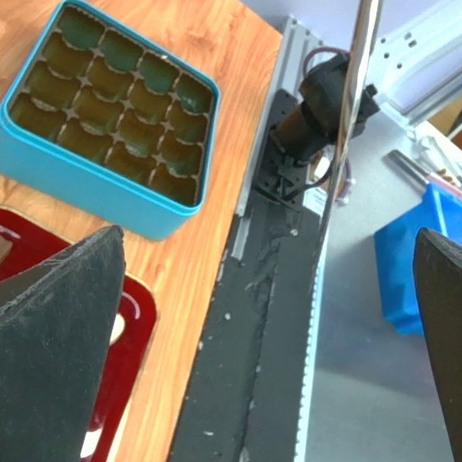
**Do you think the blue box seen at [146, 145] is too wide for the gripper fingers if they open to 29 centimetres? Write 1 for yes and 0 for no.**
0

**Right or left? Which way must the blue box seen at [146, 145] be moved for it to appear horizontally centred in the photo?**
right

